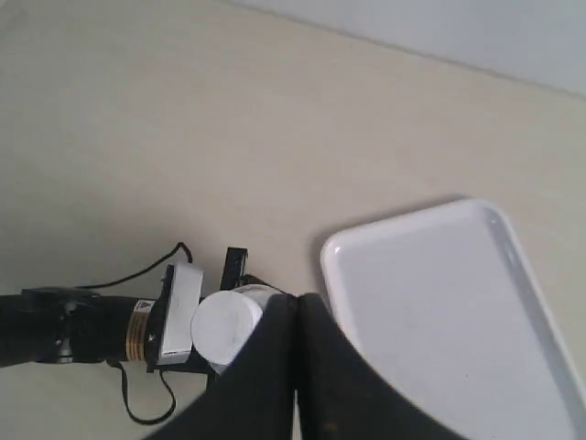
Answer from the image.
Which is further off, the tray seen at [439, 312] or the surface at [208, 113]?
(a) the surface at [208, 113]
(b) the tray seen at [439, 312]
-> a
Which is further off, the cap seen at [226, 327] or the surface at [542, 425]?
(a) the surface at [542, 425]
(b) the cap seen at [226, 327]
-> a
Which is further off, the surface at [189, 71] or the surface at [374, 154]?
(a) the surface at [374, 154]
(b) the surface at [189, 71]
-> b
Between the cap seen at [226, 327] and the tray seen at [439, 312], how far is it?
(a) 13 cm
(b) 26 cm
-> b
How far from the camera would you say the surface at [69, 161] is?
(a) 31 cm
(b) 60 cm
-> b
